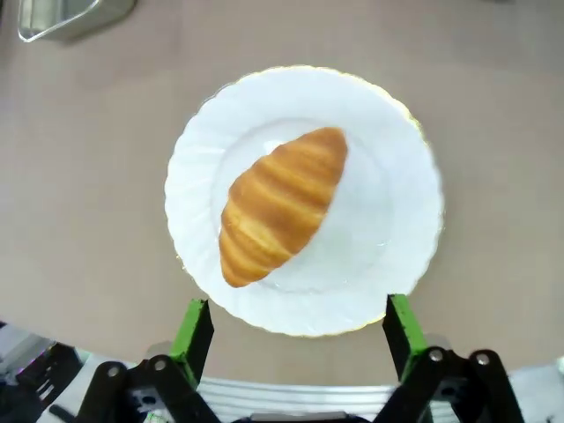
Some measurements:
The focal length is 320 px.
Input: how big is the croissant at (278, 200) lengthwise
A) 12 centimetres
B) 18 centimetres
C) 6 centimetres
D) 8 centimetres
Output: A
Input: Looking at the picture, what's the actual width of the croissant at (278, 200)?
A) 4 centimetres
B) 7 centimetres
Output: B
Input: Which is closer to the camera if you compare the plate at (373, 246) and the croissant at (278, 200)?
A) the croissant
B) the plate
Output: A
